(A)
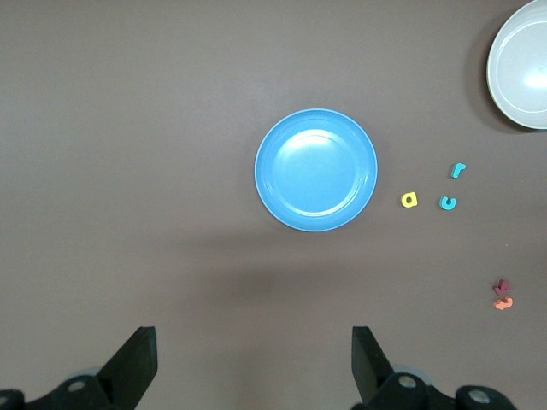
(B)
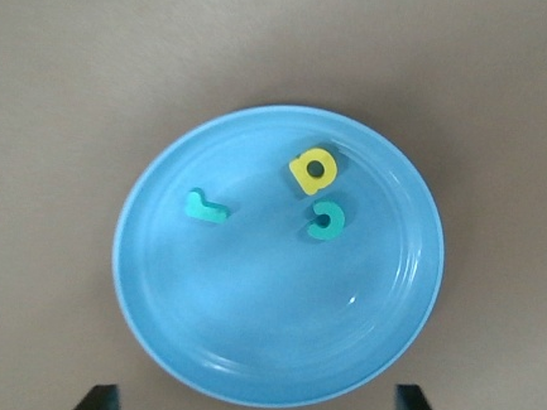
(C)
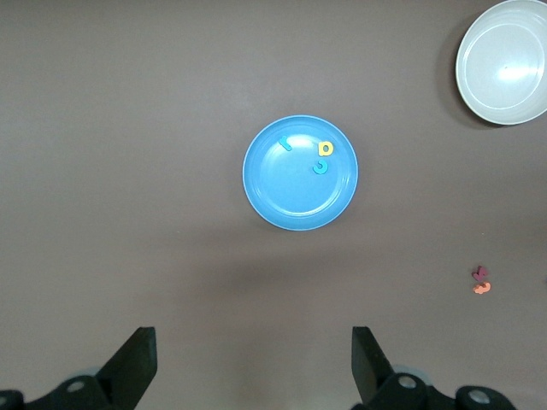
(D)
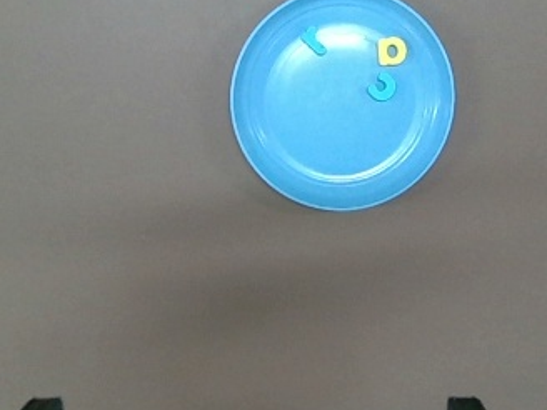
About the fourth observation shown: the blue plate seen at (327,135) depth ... 58.5 centimetres
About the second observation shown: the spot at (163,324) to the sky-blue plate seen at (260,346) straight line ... 6.5 centimetres
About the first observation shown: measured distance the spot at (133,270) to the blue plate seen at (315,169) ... 36.2 centimetres
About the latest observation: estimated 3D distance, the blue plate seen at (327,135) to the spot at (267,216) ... 9.5 centimetres
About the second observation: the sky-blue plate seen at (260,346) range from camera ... 32.3 centimetres
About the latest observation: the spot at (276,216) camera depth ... 61.1 centimetres
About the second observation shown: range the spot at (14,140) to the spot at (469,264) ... 29.3 centimetres
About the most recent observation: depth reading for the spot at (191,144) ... 59.6 centimetres
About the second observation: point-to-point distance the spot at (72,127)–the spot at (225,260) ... 11.9 centimetres
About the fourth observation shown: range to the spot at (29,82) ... 58.4 centimetres
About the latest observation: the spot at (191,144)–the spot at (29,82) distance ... 15.5 centimetres
